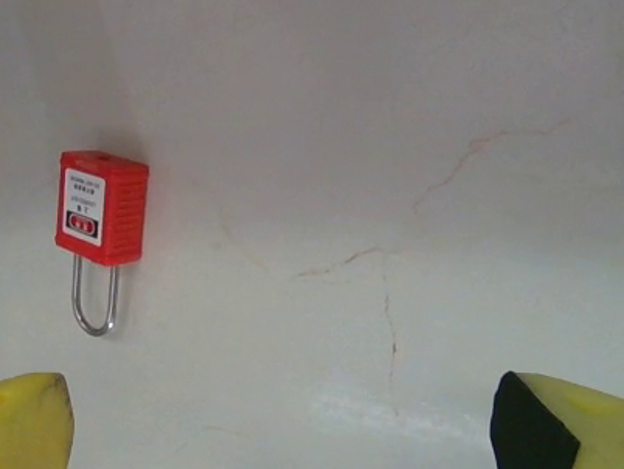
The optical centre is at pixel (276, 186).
Input: Using the camera's axis convention (x right, y down, z forward), give the vector in mm that goes from the gripper's fingertips to the small red plastic-bodied padlock.
Output: [-77, -33, 170]
